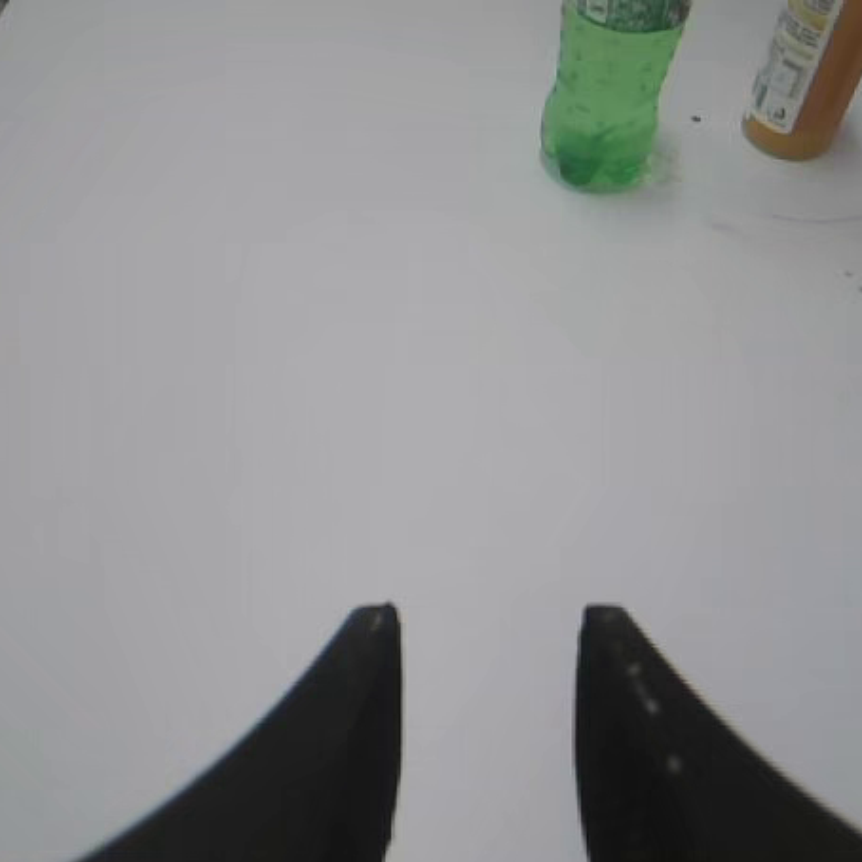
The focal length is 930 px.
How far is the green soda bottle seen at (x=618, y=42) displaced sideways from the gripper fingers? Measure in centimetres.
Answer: Should be 5.8cm right.
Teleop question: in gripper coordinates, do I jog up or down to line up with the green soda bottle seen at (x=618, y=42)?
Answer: Go up.
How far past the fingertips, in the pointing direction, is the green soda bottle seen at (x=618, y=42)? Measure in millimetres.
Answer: Looks like 340mm.
